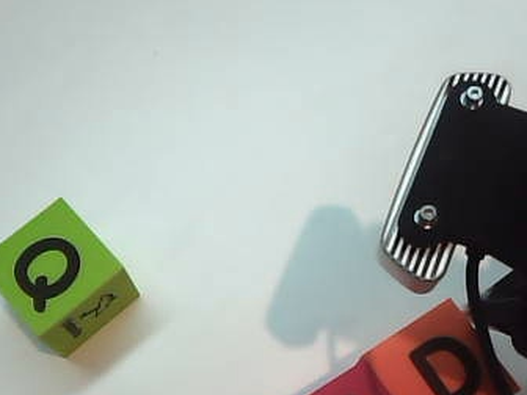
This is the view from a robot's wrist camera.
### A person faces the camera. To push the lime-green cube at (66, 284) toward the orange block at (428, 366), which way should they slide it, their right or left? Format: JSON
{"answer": "left"}

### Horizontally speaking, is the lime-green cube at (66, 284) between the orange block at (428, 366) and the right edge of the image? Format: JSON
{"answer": "no"}

